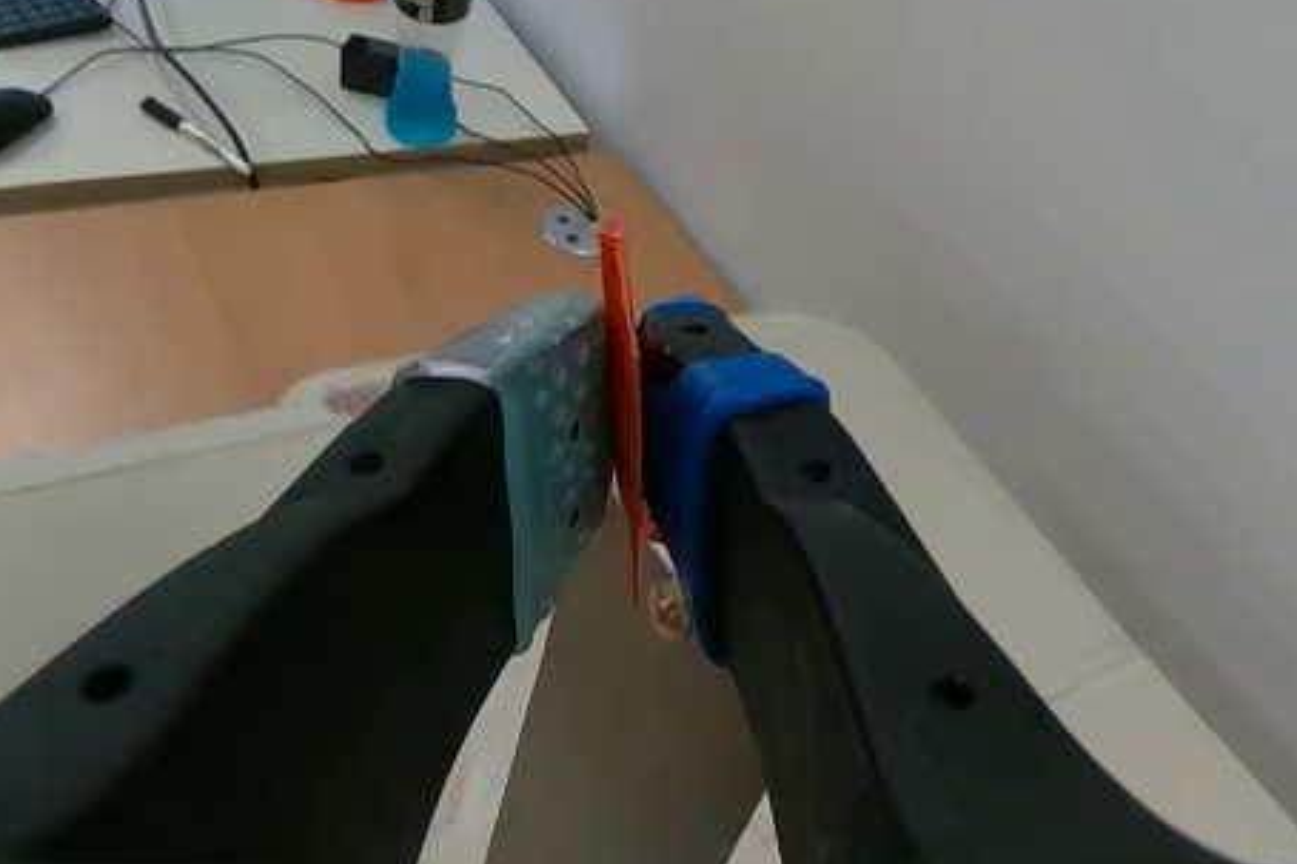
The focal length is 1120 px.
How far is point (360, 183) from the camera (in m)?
1.029
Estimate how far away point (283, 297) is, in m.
0.896
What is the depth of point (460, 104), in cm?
114.6
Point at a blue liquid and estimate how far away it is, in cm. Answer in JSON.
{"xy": [420, 106], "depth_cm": 107.8}
